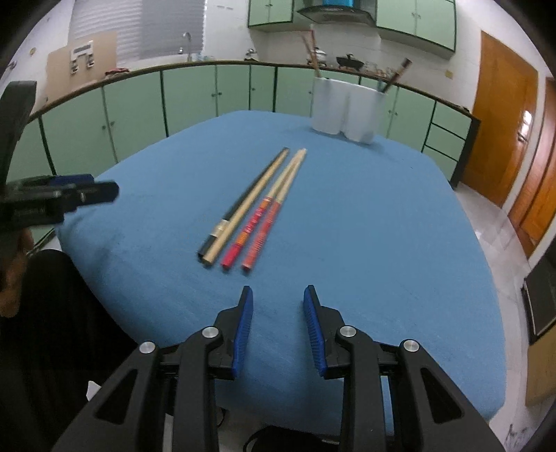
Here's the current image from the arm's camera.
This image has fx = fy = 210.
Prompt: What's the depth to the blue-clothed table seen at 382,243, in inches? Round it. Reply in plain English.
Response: Close to 7 in.

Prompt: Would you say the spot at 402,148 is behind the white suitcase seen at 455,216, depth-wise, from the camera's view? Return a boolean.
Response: I can't answer that: there isn't a white suitcase in the photo.

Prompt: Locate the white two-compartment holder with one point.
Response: 348,111

